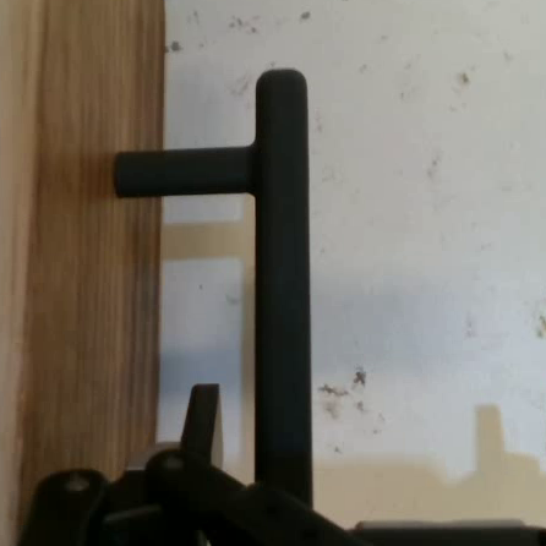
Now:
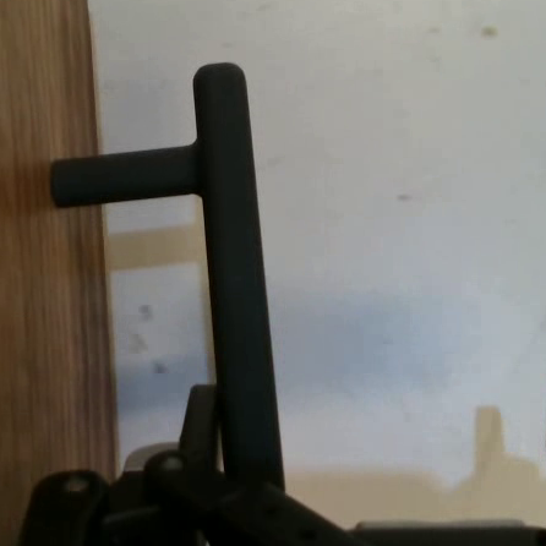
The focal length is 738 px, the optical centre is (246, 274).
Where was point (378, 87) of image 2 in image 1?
out of view
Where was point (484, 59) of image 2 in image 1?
out of view
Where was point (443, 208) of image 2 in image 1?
out of view
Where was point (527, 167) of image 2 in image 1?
out of view
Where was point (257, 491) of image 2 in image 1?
on the gripper
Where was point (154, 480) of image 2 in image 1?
on the gripper
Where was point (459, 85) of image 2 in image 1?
out of view
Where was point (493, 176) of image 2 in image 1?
out of view
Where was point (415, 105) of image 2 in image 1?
out of view
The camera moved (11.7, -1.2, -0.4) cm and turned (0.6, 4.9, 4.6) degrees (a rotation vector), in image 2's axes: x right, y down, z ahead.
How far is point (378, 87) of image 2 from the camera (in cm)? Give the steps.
Same point in image 1: out of view, so can't triangulate
Estimated depth ≈ 27.0 cm
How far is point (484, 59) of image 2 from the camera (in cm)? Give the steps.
Same point in image 1: out of view, so can't triangulate
Estimated depth ≈ 26.8 cm
